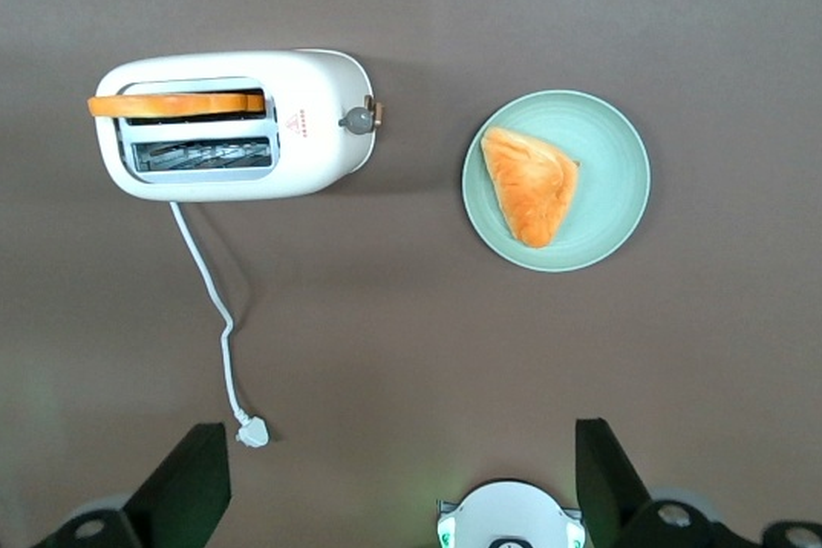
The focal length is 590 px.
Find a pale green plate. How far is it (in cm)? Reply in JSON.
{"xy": [571, 120], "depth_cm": 63.3}
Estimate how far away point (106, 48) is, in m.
0.671
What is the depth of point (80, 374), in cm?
77.6
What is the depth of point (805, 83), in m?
0.609
